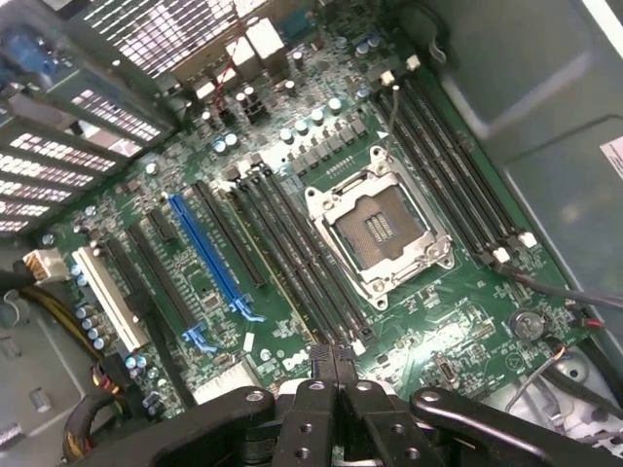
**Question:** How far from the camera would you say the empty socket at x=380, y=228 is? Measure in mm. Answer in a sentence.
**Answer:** The camera's distance to the empty socket at x=380, y=228 comes out to 278 mm.

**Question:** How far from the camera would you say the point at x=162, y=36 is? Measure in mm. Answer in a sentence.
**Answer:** The camera's distance to the point at x=162, y=36 comes out to 224 mm.

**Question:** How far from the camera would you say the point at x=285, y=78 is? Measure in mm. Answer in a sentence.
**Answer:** The camera's distance to the point at x=285, y=78 comes out to 285 mm.

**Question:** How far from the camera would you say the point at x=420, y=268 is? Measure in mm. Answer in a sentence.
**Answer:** The camera's distance to the point at x=420, y=268 comes out to 273 mm.

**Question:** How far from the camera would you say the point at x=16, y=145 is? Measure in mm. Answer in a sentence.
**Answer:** The camera's distance to the point at x=16, y=145 comes out to 204 mm.

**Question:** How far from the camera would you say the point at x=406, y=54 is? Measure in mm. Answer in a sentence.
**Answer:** The camera's distance to the point at x=406, y=54 comes out to 278 mm.

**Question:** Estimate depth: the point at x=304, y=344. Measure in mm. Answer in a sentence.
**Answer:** The distance between the lens and the point at x=304, y=344 is 283 mm.

